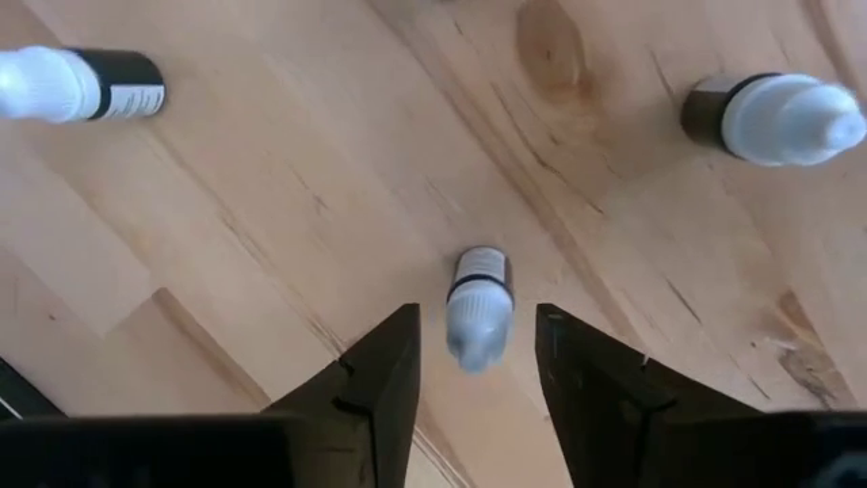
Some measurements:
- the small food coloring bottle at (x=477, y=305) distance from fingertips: 4 mm
